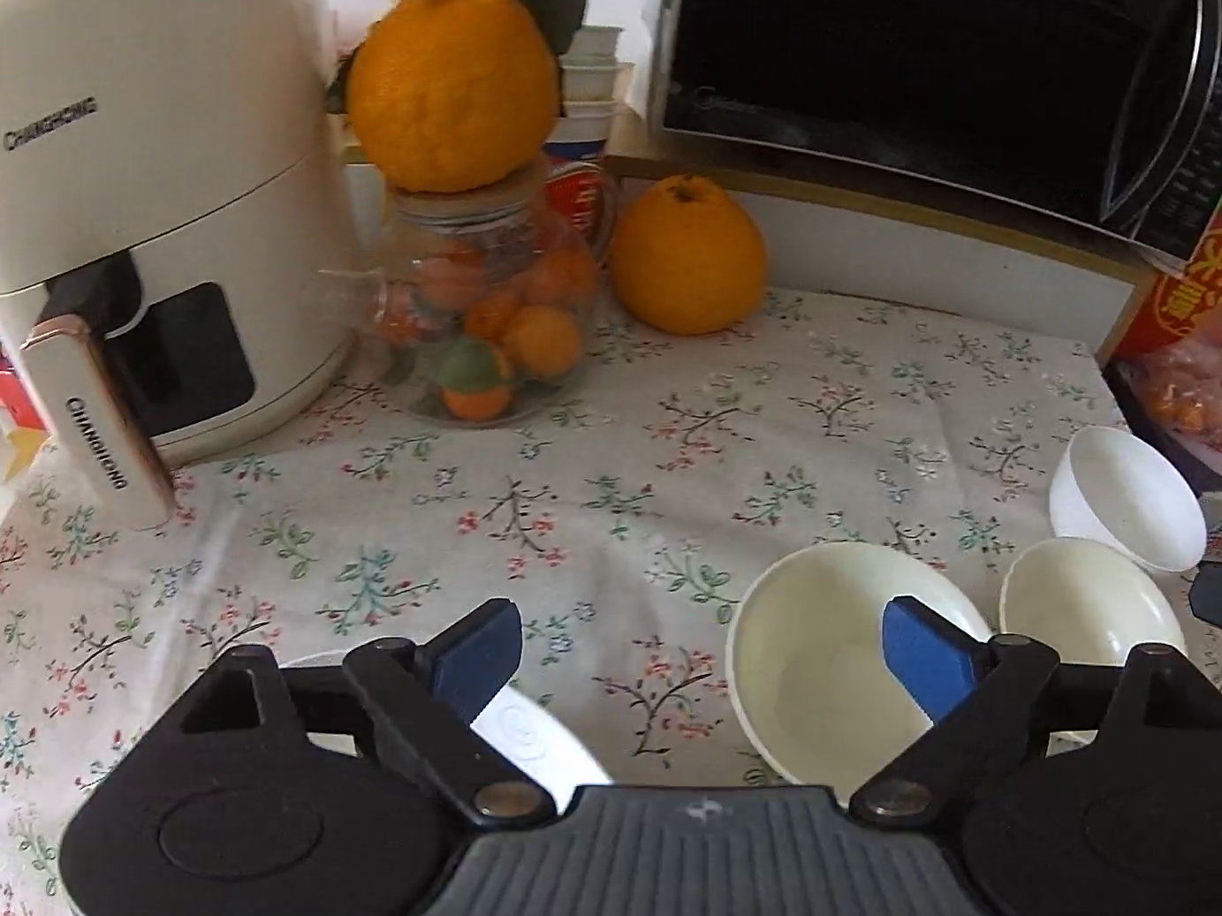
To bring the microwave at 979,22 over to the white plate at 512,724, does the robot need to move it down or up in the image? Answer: Down.
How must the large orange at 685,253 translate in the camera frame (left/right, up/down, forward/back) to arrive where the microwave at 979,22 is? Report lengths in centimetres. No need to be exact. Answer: Right 18 centimetres, up 15 centimetres, back 6 centimetres.
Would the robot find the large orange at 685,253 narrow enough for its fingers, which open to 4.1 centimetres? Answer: No.
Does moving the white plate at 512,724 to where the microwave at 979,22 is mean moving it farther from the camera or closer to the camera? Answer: Farther.
